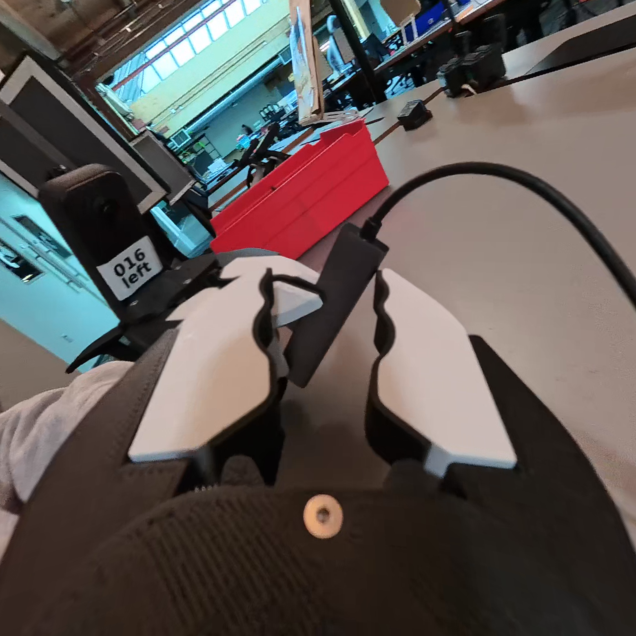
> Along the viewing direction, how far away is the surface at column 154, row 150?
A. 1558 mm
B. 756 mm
A. 1558 mm
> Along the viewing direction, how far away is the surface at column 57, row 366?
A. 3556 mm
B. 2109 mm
A. 3556 mm
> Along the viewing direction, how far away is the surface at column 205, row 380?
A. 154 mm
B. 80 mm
B. 80 mm
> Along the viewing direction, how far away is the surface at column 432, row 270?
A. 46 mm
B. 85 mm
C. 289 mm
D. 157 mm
C. 289 mm
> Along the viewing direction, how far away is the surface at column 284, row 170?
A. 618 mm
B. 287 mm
A. 618 mm
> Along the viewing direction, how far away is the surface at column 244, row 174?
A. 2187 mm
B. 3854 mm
A. 2187 mm
